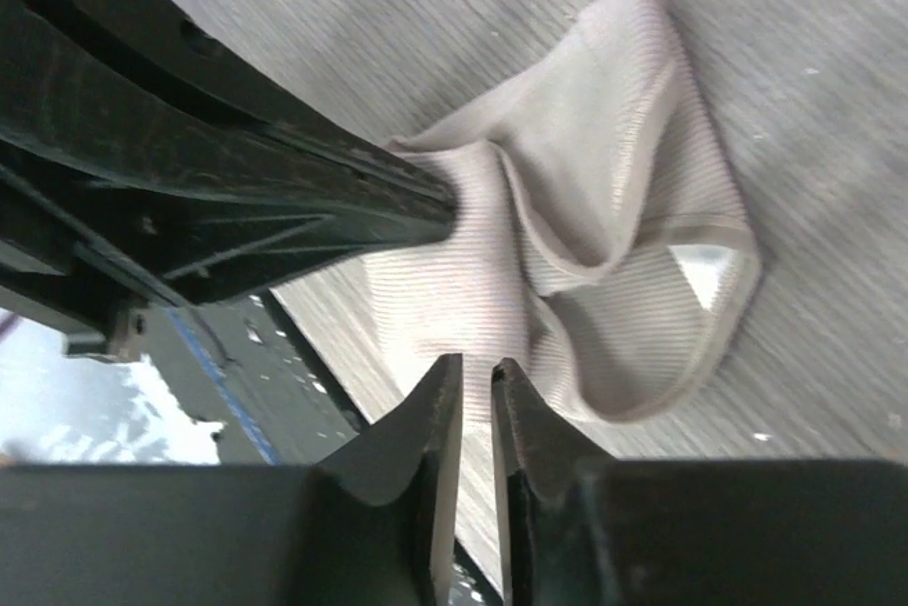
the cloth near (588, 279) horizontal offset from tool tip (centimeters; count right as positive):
3.2
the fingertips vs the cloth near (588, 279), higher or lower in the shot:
lower
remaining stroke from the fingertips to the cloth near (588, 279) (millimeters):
28
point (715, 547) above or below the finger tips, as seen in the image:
below
